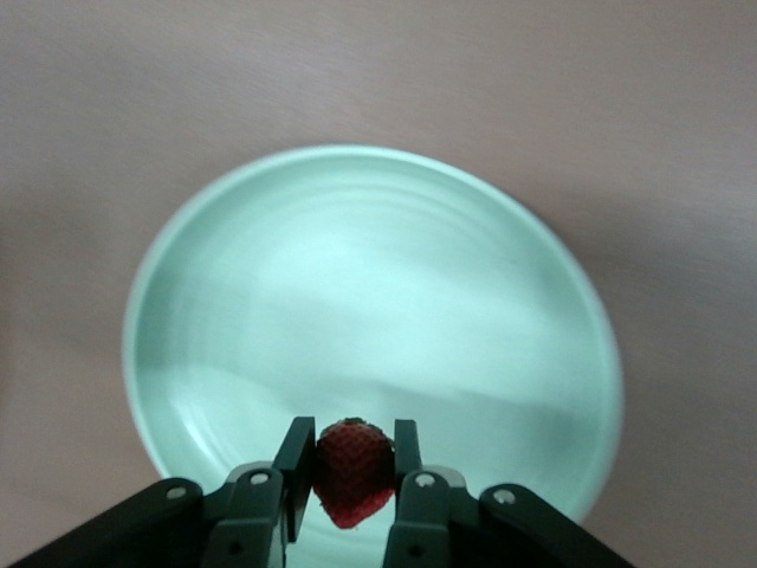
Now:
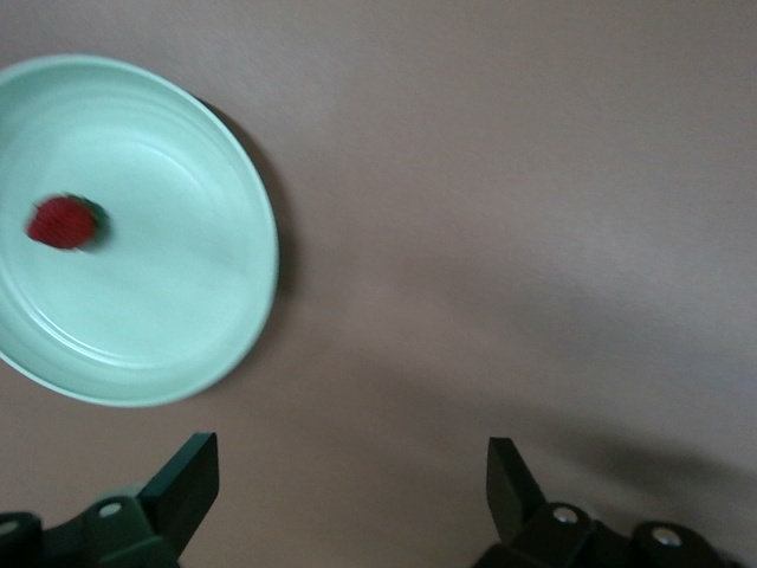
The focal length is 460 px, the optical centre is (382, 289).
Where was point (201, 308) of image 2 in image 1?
[474, 461]
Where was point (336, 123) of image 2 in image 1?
[678, 179]
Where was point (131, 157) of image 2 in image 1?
[367, 269]
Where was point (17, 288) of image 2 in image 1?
[229, 448]
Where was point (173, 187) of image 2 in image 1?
[427, 303]
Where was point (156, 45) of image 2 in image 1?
[393, 107]
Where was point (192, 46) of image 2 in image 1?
[445, 100]
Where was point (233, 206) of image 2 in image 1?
[522, 322]
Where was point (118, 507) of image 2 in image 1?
on the gripper
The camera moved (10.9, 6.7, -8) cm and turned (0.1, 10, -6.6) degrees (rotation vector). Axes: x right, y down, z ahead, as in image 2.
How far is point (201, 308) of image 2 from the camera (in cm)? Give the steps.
In image 1: (474, 461)
Lens distortion: small
Without the rotation = (474, 461) rotated by (-0.1, -10, 6.6) degrees = (373, 464)
Shift in x = 373 − 201 = 172 px
Pixels from centre = 373 − 382 = -9 px
Depth = (focal length × move right − pixels from centre × move ahead) ÷ shift = (460 × 10.9 − (-9) × (-8)) ÷ 172 = (5014 − 72) ÷ 172 = 4942 ÷ 172 = 28.7 cm
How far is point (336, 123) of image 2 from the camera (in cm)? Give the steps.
In image 1: (678, 179)
Lens distortion: small
Without the rotation = (678, 179) rotated by (-0.1, -10, 6.6) degrees = (584, 217)
Shift in x = 584 − 336 = 248 px
Pixels from centre = 584 − 382 = 202 px
Depth = (focal length × move right − pixels from centre × move ahead) ÷ shift = (460 × 10.9 − 202 × (-8)) ÷ 248 = (5014 − (-1616)) ÷ 248 = 6630 ÷ 248 = 26.7 cm
